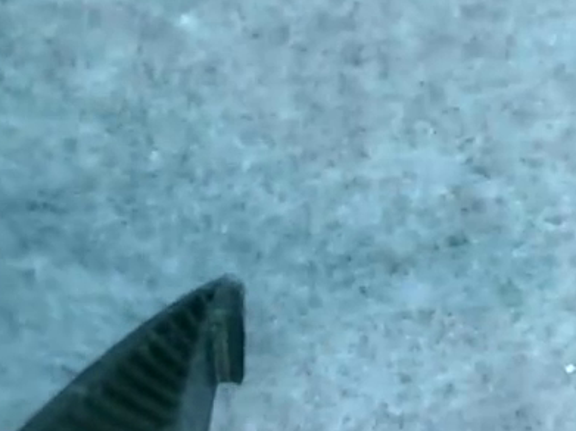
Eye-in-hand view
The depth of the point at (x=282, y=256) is 12 cm.
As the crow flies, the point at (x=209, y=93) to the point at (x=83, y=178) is 3 cm.
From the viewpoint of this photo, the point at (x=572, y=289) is 13 cm away.
